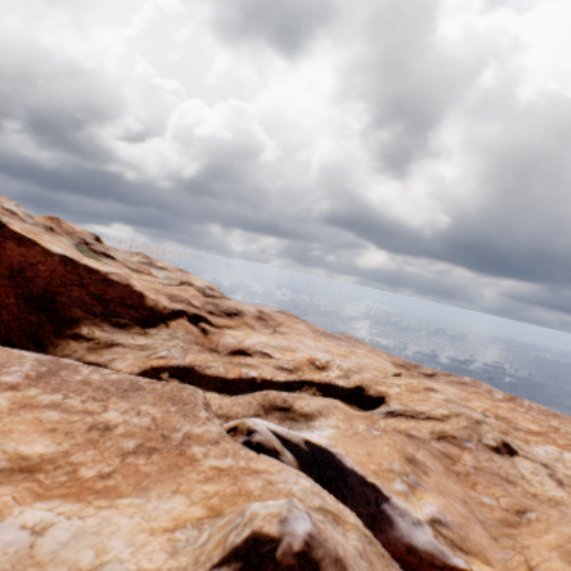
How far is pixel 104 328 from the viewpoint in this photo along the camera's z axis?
35572mm

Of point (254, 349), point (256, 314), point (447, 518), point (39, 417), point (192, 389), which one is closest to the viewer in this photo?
point (39, 417)

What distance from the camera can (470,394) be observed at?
52793mm

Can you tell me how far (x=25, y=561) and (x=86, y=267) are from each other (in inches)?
1069

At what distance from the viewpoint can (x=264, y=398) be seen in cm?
2469

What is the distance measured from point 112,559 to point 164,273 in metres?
47.5

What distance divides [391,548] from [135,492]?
9.64 m

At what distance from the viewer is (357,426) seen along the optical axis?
23.6 m

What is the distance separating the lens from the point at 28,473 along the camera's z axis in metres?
15.3

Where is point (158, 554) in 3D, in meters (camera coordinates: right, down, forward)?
(-3.27, 6.99, 12.47)

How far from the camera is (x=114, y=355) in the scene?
33.1 m

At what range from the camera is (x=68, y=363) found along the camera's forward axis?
72.6 feet

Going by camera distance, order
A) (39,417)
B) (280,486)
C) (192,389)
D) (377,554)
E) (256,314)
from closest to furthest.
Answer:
(377,554) < (280,486) < (39,417) < (192,389) < (256,314)

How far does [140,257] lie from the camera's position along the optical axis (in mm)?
57609

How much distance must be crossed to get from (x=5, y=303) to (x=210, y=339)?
15.5 meters

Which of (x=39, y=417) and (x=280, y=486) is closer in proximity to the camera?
(x=280, y=486)

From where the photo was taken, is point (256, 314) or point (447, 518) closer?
point (447, 518)

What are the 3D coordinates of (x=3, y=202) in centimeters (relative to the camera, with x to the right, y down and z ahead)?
(-2622, -751, 4561)

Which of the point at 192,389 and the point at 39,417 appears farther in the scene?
the point at 192,389

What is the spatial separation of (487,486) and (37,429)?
22577 millimetres

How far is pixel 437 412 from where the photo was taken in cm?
3193

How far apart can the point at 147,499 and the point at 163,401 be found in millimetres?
5795

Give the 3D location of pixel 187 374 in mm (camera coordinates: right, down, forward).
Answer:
(-6570, 6086, 32708)
